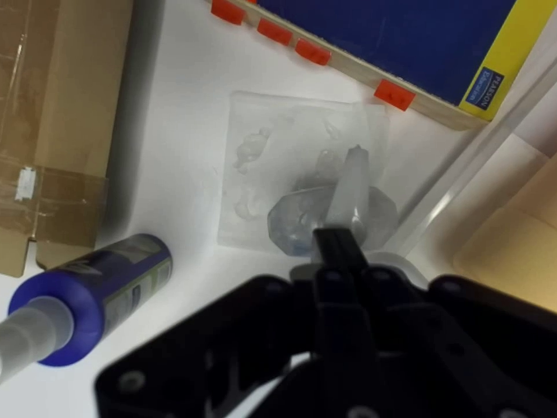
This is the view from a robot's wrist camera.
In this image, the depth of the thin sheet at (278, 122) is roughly 333 mm.
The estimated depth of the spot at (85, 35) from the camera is 274 mm.
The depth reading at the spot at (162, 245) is 337 mm.
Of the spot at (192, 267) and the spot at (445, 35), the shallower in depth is the spot at (445, 35).
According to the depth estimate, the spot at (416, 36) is 290 mm from the camera.
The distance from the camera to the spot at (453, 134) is 334 mm.
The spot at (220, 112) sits 333 mm from the camera.
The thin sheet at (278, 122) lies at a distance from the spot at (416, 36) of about 112 mm.
